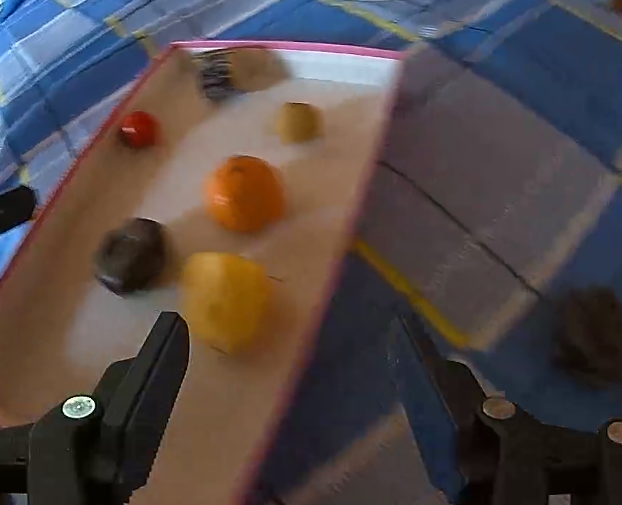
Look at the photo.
1. What's the depth of the dark brown fruit near column 131, row 253 in this frame? No need to be exact. Tell me briefly.
Approximately 0.22 m.
2. Tell me whether the red tomato near column 139, row 128 is closer to the camera than the pink-rimmed tray near column 282, row 391. Answer yes or no.
no
3. Estimate the distance that separates the pink-rimmed tray near column 282, row 391 and the yellow fruit near column 225, row 300. No need to be exact. Tell me briefly.
Just about 0.05 m.
4. Of the spot at pixel column 223, row 52 and the yellow fruit near column 225, row 300, which has the smaller depth? Answer in a sentence.
The yellow fruit near column 225, row 300 is closest.
5. Which is further into the scene, the spot at pixel column 217, row 66 or the spot at pixel column 295, row 490? Answer in a sentence.
The farther one is the spot at pixel column 217, row 66.
6. From where this photo was taken, how far away is the spot at pixel column 133, row 194? No need to be exact. Tell me briefly.
Roughly 0.27 m from the viewpoint.
